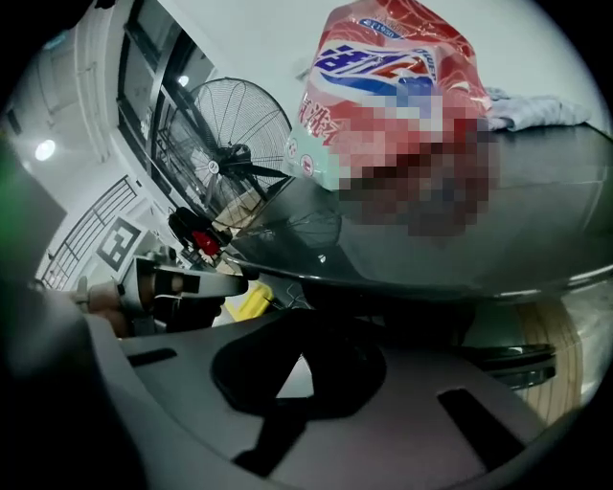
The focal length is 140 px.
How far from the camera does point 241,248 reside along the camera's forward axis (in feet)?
0.512

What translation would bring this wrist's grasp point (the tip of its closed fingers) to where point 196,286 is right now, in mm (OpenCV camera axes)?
(-100, -9, 11)

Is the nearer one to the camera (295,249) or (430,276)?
(430,276)

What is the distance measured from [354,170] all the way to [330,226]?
5.3cm

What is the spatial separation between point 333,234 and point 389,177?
7.8 centimetres

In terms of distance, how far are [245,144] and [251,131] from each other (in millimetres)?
69

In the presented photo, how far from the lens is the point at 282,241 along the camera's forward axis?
12.6 centimetres

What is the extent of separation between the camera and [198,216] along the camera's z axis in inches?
98.56

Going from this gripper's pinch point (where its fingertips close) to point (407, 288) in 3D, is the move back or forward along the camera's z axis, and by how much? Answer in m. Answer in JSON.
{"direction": "back", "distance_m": 0.055}

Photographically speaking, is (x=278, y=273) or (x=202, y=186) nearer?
(x=278, y=273)

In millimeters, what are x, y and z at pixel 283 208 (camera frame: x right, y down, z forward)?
(-31, -43, 183)

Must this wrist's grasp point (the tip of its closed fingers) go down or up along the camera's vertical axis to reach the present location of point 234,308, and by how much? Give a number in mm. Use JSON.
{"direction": "down", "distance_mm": 260}

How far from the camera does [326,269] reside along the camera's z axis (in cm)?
8.2

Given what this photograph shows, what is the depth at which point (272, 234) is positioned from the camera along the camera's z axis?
0.143m

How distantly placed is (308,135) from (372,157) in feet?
0.213

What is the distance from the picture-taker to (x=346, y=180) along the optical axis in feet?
0.391

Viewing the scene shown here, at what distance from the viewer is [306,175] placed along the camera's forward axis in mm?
151

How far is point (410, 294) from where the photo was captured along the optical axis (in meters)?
0.050

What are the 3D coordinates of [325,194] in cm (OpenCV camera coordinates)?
(1.9, -4.8, 14.6)

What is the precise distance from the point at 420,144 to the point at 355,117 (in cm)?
5.8

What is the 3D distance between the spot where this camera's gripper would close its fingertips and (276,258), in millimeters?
43

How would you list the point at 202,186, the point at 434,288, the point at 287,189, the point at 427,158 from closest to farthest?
the point at 434,288, the point at 427,158, the point at 287,189, the point at 202,186

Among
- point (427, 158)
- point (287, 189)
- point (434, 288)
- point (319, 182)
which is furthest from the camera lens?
point (287, 189)

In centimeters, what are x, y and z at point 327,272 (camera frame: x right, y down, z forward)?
(1.1, 1.8, 8.0)

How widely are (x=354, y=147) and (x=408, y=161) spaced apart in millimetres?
47

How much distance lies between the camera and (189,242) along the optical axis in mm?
2488

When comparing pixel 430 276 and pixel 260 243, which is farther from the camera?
pixel 260 243
